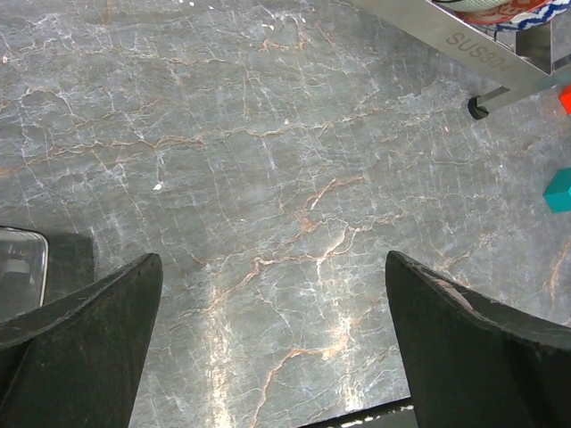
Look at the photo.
What distance along the pointing axis separates the jaws from the bowl @ column 500, row 18?
[A] 0.219 metres [B] 0.325 metres [C] 0.148 metres
=> A
Checking alignment with the bowl @ column 500, row 18: does the arm go left or right?
[A] left [B] right
=> B
